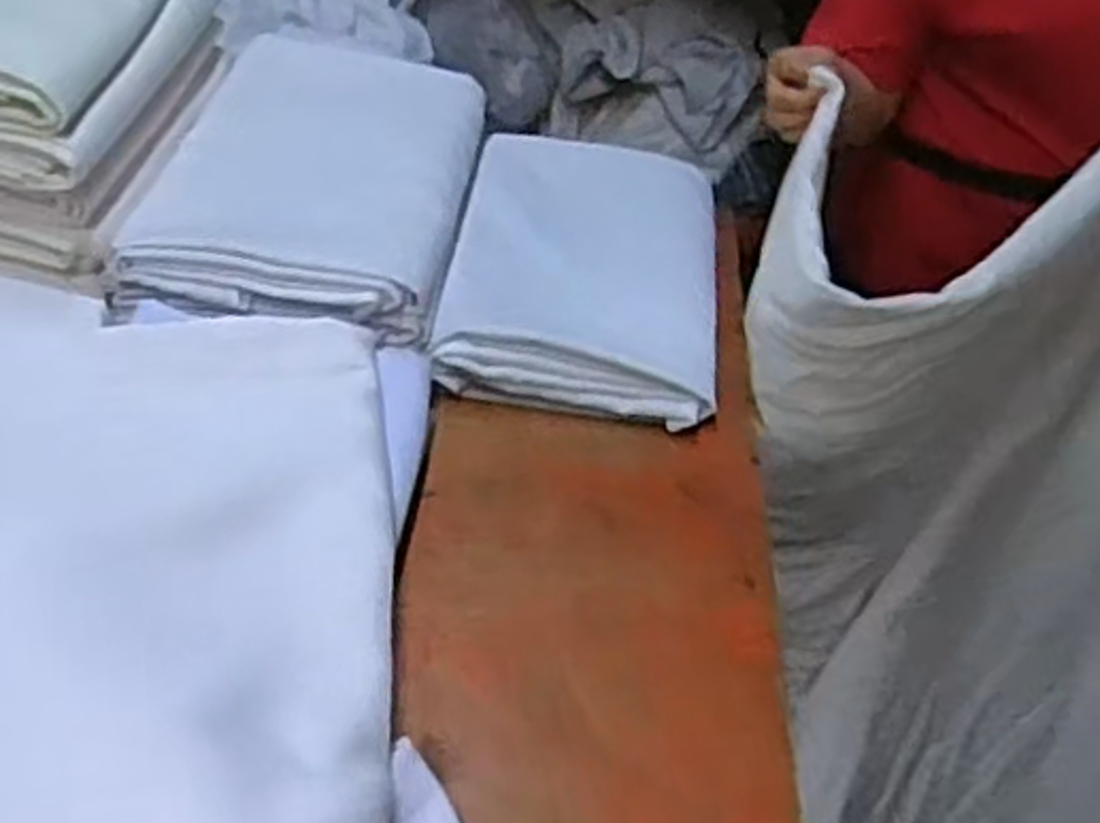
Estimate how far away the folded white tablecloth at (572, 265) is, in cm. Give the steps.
Edge pixels: (574, 141), (574, 414)
Physical span ≈ 24.9 cm
Span in the image = 414 - 141 = 273 px
Focal length ≈ 1290 px
Distance = focal length × physical span / span in the image = 1290 × 24.9 / 273 = 117.7 cm
